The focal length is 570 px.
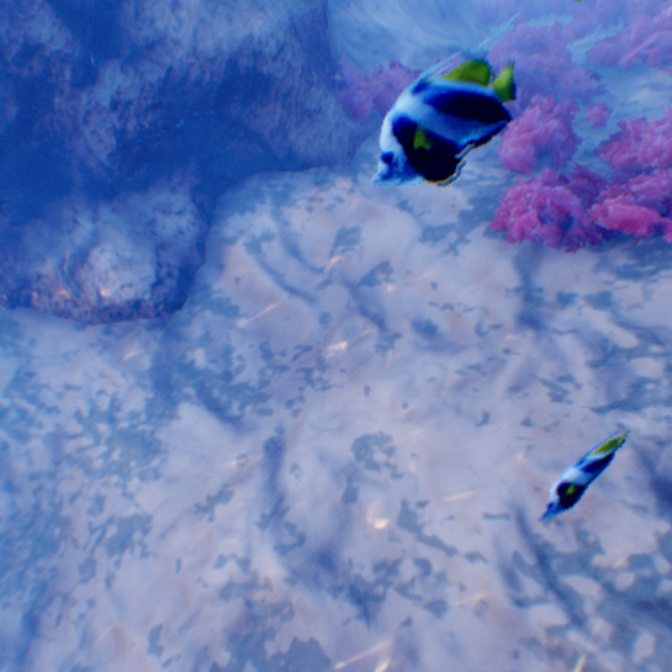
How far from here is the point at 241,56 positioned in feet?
23.1

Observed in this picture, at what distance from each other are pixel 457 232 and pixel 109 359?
4.43 metres

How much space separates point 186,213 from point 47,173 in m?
1.78

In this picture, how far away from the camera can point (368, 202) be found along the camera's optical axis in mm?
7356

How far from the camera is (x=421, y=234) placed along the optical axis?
657cm

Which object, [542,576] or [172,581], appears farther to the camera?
[172,581]

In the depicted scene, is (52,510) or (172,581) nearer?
(172,581)

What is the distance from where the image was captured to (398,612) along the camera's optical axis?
388cm

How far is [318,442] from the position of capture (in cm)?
521

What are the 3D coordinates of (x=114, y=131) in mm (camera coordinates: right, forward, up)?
(-2536, 7003, 2315)

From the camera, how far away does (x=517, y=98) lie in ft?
26.2

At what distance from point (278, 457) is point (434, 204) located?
3.61 m

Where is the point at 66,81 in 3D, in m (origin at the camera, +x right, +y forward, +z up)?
(-2.90, 6.66, 2.71)

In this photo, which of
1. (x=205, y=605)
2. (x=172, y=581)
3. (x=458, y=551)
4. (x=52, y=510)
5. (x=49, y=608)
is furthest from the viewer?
(x=52, y=510)

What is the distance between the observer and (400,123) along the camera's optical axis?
224 centimetres

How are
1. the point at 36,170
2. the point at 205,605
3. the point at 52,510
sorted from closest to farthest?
the point at 205,605
the point at 52,510
the point at 36,170

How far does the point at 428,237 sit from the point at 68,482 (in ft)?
15.8

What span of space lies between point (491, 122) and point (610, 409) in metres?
2.75

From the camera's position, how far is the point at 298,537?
182 inches

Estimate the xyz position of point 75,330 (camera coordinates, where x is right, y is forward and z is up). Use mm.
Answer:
(-3297, 7445, 21)

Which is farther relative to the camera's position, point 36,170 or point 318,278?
point 36,170

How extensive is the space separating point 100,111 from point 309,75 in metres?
2.49

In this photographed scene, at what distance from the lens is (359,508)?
4.57 m
